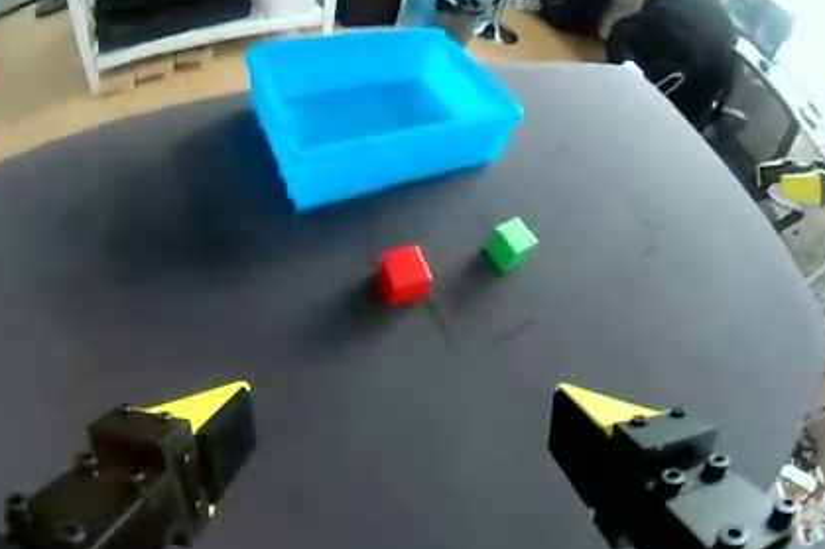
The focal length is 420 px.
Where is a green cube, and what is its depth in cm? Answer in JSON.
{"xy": [510, 244], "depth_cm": 33.1}
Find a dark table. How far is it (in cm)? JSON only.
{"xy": [345, 548], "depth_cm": 20.5}
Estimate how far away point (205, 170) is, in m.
0.350
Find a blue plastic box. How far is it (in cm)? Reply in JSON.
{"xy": [379, 113], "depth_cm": 43.1}
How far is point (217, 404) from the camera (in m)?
0.092
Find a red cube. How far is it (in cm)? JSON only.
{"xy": [402, 274], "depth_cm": 29.5}
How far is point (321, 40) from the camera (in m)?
0.380
